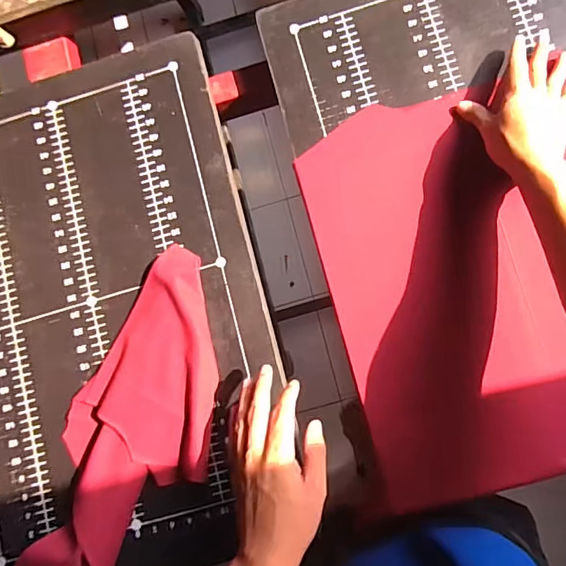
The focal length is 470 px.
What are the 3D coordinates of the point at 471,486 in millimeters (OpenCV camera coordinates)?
(193, 205, 473)

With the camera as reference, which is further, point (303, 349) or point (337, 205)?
point (303, 349)

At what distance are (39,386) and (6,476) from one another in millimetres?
105

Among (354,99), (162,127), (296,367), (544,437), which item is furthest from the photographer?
(296,367)

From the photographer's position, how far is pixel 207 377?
539mm

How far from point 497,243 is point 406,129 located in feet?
0.547

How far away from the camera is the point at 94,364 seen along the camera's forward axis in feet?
1.940

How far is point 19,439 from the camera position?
0.610 m

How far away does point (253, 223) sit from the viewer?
146.0cm

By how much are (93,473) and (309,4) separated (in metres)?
0.586

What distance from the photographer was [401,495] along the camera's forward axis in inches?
19.17

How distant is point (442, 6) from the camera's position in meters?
0.509

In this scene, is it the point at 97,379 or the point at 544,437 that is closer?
the point at 544,437

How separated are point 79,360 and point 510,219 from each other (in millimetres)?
517

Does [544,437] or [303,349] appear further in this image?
[303,349]

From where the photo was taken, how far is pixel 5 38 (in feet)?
2.021

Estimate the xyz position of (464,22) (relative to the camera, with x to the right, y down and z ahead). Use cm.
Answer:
(21.3, -30.9, 50.3)

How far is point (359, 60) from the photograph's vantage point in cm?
52.9

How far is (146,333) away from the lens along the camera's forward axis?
21.76 inches

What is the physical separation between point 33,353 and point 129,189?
0.227m

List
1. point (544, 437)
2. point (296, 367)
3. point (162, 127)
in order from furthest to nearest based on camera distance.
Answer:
point (296, 367) → point (162, 127) → point (544, 437)

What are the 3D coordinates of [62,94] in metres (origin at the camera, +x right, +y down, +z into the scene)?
(-0.275, -0.242, 0.621)

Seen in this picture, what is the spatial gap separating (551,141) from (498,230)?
107mm
